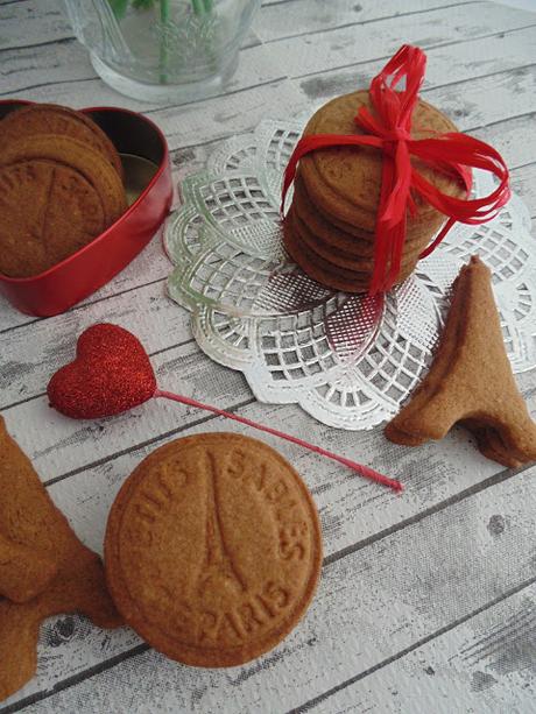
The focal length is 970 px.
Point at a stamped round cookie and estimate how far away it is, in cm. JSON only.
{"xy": [212, 550], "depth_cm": 30.8}
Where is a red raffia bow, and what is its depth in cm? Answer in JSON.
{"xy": [402, 170], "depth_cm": 33.1}
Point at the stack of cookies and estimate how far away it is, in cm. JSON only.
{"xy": [355, 198], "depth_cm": 33.9}
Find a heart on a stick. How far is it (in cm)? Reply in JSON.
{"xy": [134, 382], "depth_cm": 35.1}
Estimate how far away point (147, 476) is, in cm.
32.0
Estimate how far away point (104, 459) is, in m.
0.354
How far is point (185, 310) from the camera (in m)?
0.389
